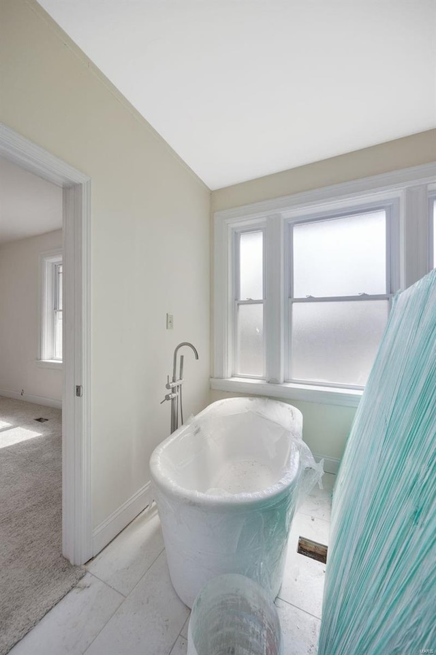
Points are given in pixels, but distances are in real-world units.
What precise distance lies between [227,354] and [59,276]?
301 centimetres

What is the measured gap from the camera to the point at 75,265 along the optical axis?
125cm

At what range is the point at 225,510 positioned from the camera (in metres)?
0.91

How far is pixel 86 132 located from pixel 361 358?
92.6 inches

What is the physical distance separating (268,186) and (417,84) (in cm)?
109

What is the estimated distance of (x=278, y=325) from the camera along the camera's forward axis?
2.23 meters

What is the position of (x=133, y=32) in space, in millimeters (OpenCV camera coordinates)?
(-400, -1391, 1171)

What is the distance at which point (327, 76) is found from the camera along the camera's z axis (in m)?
1.39

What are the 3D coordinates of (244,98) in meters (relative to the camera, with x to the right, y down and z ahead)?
(0.16, -1.40, 1.51)

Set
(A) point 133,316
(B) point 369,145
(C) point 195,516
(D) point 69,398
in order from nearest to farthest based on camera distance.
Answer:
1. (C) point 195,516
2. (D) point 69,398
3. (A) point 133,316
4. (B) point 369,145

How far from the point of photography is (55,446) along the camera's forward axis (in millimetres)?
2516

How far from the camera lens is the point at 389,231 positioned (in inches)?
77.1

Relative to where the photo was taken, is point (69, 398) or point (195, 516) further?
point (69, 398)

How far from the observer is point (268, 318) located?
7.48 ft

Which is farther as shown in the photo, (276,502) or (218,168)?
(218,168)

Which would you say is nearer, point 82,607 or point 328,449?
point 82,607

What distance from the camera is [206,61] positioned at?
130 cm

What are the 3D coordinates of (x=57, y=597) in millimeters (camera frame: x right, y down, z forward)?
(-714, 1199, 1104)

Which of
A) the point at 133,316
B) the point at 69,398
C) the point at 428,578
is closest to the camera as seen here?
the point at 428,578

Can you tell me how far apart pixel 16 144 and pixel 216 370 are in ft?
6.68

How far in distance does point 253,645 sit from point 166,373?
1.37 metres

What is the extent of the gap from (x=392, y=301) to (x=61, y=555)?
103 inches

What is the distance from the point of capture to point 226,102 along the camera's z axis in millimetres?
1534
